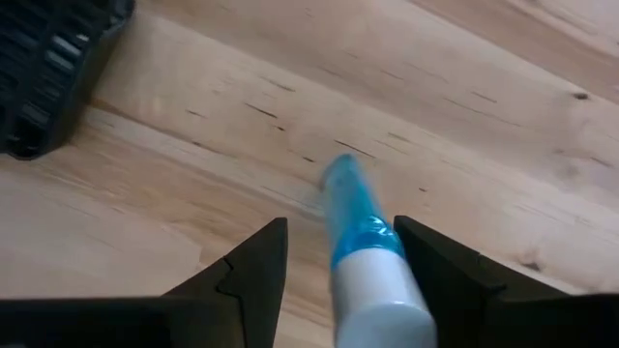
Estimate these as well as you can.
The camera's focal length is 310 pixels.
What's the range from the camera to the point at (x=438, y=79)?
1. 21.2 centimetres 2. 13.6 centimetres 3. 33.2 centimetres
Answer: 2.
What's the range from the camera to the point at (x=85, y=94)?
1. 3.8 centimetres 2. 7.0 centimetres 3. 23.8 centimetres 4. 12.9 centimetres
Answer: 4.
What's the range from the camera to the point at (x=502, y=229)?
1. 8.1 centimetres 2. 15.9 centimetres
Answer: 2.
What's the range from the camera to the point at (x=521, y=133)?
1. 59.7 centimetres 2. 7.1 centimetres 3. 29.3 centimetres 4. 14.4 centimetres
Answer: 4.
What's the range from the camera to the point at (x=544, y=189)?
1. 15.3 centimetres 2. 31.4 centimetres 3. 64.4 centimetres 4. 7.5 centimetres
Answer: 1.
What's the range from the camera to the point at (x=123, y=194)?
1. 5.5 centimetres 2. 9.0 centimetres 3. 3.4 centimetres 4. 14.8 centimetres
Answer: 4.
